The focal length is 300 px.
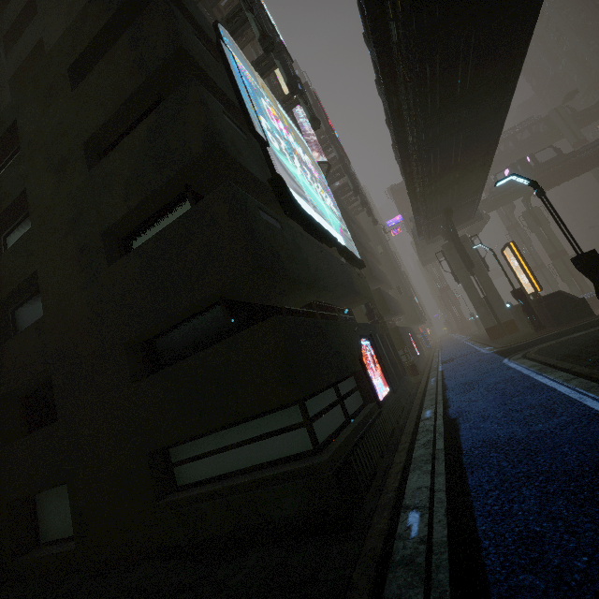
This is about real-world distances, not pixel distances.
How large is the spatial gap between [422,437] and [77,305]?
960cm

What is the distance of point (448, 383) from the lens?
1341 centimetres

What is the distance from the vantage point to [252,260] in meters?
5.70

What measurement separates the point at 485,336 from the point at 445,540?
33664 mm

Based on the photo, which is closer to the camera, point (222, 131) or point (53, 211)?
point (222, 131)

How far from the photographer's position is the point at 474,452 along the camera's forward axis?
5.62 meters

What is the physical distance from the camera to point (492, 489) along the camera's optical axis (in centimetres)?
427

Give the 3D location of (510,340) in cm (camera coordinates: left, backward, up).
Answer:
(-1450, -2058, -280)

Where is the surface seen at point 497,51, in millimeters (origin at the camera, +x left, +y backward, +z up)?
(-7446, -11266, 9347)

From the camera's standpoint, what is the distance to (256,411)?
5.36 m

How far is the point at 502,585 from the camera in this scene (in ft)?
8.99

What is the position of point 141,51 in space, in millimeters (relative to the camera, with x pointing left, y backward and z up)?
(4085, -7758, 6412)

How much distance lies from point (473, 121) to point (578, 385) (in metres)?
13.4

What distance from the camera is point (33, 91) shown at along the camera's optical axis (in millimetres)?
10102

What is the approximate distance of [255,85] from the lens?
38.2 ft

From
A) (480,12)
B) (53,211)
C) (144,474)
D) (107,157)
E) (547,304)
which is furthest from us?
(547,304)

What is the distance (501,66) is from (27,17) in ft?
72.4

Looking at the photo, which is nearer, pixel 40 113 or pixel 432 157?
pixel 40 113

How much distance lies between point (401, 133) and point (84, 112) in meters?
13.2

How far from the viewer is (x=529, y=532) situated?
10.6 feet

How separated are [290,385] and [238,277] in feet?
7.42

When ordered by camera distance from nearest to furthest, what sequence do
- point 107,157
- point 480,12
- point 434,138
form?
point 107,157, point 480,12, point 434,138

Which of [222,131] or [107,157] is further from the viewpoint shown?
[107,157]
